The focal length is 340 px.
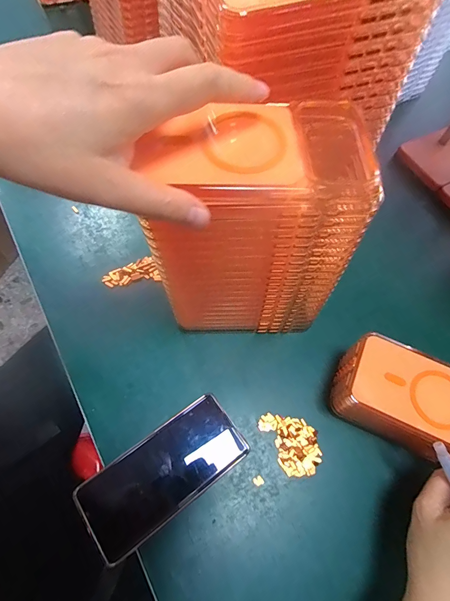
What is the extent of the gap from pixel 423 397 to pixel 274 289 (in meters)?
0.175

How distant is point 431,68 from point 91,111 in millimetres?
688

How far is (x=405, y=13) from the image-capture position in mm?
225

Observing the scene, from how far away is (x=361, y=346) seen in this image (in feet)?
1.112

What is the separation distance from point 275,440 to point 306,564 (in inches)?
4.37

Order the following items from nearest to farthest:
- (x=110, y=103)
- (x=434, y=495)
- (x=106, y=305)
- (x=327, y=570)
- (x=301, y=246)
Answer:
(x=110, y=103) → (x=301, y=246) → (x=434, y=495) → (x=327, y=570) → (x=106, y=305)

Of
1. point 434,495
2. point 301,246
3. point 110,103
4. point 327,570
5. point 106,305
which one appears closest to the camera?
point 110,103

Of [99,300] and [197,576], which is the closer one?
[197,576]

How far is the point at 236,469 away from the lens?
0.344 metres

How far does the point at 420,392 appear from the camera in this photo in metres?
0.321

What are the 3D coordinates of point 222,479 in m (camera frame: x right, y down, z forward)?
(-0.003, 0.181, 0.338)

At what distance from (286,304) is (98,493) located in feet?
0.844

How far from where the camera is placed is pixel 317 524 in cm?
32.9

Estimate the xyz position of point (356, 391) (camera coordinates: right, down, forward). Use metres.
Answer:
(0.126, 0.087, 0.323)

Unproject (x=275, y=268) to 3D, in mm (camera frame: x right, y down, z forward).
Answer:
(41, -26, 275)

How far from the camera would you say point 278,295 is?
320mm

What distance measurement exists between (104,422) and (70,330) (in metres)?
0.119

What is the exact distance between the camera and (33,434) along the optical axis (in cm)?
51.6

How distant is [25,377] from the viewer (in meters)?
0.569

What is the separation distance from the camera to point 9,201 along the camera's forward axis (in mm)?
451

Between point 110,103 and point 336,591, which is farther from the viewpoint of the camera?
point 336,591

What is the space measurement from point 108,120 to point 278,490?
1.143ft

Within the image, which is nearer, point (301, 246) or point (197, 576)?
point (301, 246)
